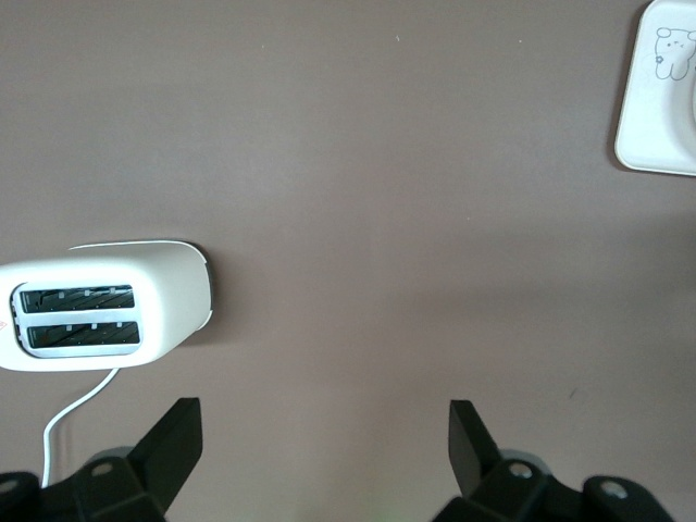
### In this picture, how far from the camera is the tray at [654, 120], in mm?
566 millimetres.

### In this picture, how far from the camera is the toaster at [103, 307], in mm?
485 millimetres.

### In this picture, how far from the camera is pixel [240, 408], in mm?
651 millimetres.

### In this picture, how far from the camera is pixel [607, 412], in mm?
642 millimetres.

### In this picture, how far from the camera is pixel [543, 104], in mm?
571 millimetres.

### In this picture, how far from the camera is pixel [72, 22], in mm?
563 millimetres.

